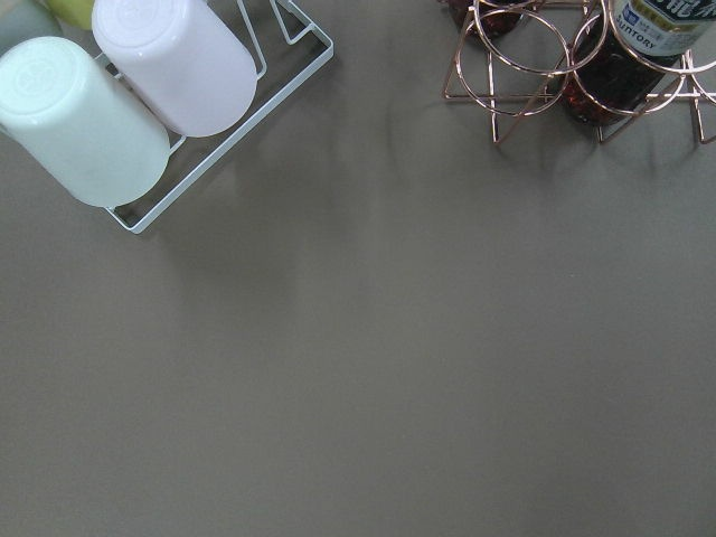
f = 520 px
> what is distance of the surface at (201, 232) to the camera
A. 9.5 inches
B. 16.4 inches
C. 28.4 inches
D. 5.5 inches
B. 16.4 inches
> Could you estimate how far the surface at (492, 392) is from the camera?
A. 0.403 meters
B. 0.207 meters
A. 0.403 meters
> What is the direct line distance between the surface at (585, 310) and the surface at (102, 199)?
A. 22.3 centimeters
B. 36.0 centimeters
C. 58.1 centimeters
B. 36.0 centimeters
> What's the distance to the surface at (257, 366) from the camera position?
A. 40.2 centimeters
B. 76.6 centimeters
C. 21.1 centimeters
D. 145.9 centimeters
A. 40.2 centimeters
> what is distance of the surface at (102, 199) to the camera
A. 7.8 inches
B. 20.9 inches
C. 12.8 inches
C. 12.8 inches
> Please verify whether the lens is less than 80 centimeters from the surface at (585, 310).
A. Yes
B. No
A. Yes
